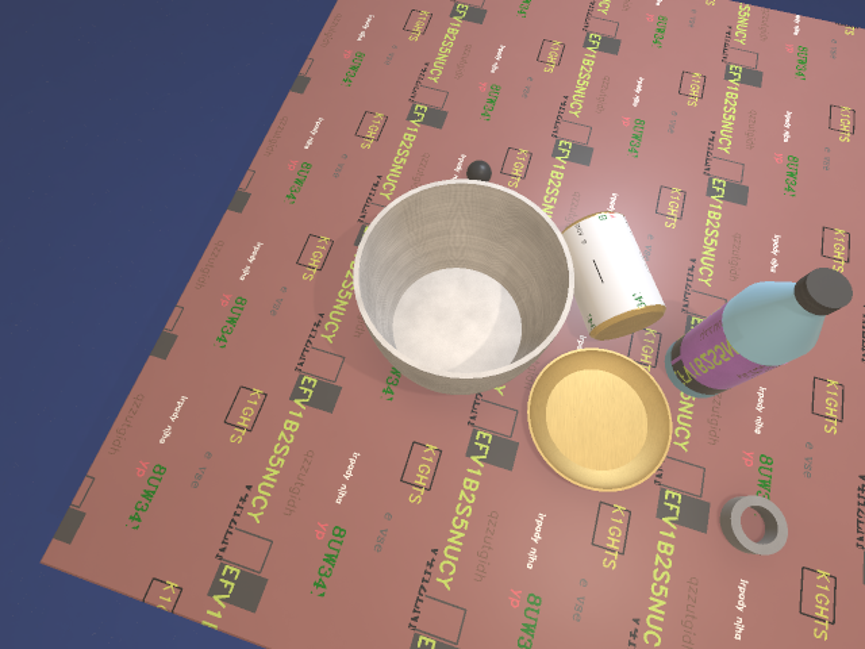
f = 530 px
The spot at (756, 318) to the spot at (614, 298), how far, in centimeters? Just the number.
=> 12
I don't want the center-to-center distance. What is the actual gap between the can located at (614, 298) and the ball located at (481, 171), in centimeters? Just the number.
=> 11
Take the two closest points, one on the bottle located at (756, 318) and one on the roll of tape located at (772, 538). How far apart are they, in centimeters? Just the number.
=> 9
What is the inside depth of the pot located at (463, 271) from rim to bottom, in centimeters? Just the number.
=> 12
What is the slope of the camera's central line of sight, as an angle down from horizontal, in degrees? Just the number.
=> 69
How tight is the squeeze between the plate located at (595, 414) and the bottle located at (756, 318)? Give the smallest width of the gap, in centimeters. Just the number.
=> 2
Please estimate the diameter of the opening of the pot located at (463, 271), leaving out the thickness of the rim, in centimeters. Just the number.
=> 17
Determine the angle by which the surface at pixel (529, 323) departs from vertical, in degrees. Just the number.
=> 16
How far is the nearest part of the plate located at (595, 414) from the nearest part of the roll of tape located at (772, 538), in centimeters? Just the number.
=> 7
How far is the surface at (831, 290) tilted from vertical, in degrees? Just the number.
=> 90
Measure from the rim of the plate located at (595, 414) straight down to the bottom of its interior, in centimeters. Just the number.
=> 1
